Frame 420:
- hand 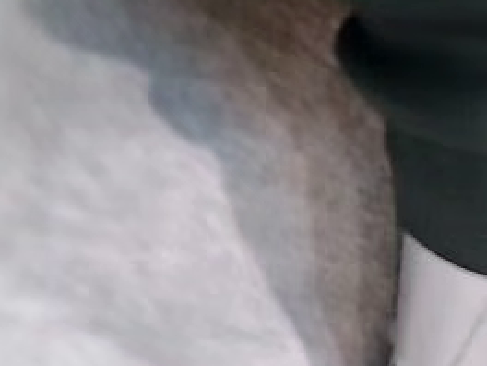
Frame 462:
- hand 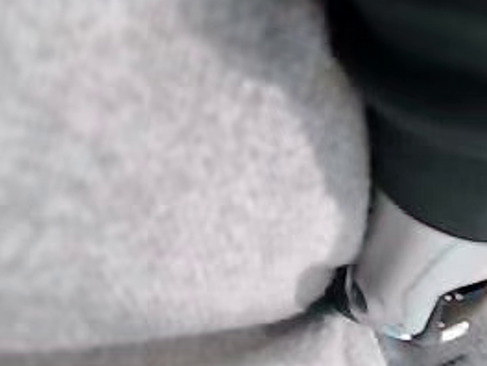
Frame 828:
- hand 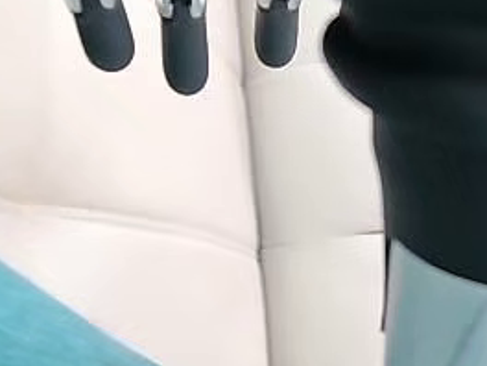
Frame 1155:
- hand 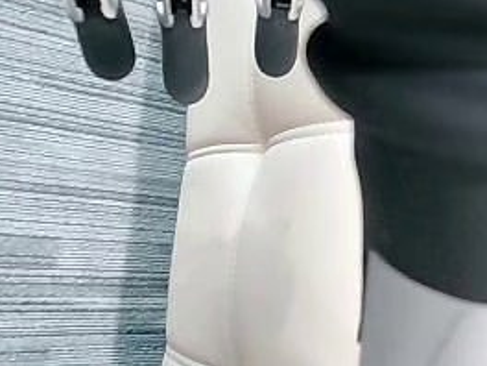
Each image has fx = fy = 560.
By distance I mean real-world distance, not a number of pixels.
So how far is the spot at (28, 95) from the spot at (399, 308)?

approx. 59.2 cm

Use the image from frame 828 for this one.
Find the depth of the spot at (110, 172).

approx. 38.0 cm

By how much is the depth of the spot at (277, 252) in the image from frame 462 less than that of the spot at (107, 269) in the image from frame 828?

29.1 cm

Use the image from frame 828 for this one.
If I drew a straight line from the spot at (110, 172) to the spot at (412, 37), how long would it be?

approx. 34.4 cm

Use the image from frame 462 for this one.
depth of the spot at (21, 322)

approx. 6.2 cm

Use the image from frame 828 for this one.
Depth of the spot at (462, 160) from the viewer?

approx. 5.6 cm

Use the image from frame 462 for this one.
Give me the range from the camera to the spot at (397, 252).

approx. 7.2 cm

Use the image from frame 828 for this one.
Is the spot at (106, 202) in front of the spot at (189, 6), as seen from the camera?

no

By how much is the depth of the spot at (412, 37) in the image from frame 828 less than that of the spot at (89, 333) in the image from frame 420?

4.4 cm

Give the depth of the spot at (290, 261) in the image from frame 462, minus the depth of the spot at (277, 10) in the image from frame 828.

-10.4 cm

